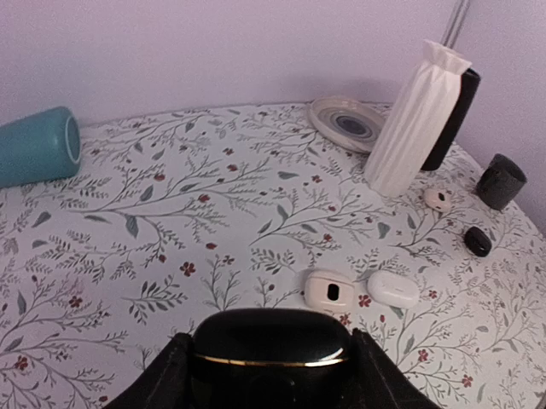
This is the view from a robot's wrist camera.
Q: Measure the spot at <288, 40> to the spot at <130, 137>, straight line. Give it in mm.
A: Roughly 338 mm.
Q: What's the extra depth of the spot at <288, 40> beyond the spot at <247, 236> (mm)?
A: Roughly 154 mm.
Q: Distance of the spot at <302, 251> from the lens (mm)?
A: Roughly 338 mm.
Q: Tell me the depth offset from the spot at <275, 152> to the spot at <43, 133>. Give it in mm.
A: Roughly -185 mm.
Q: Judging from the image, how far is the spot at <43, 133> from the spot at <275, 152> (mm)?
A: Roughly 343 mm.
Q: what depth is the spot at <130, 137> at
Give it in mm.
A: Roughly 431 mm.
